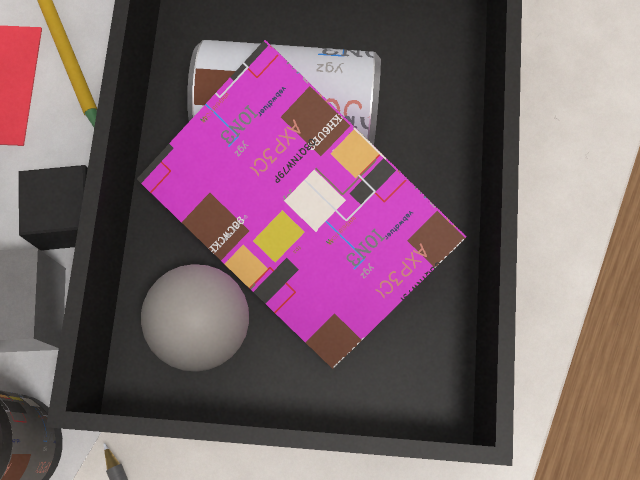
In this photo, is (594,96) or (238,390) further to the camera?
(594,96)

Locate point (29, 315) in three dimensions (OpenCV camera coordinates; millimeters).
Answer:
(-175, 45, 489)

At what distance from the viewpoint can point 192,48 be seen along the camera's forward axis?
0.59 meters

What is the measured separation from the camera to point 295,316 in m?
0.52

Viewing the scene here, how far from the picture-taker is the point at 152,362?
0.53 metres

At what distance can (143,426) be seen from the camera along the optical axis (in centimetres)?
45.3

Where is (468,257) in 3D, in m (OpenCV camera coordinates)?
(0.101, 0.012, 0.550)

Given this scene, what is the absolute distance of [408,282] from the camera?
0.51 metres

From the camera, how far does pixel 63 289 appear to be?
0.55 meters

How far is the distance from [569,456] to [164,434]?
2.843 feet

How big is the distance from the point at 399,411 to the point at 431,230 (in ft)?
0.40

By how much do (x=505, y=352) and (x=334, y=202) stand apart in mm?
137

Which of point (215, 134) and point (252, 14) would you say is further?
point (252, 14)

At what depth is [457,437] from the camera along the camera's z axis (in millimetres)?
521

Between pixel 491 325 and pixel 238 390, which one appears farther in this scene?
pixel 238 390

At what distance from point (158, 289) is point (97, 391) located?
8.4 cm

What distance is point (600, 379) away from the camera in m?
1.19
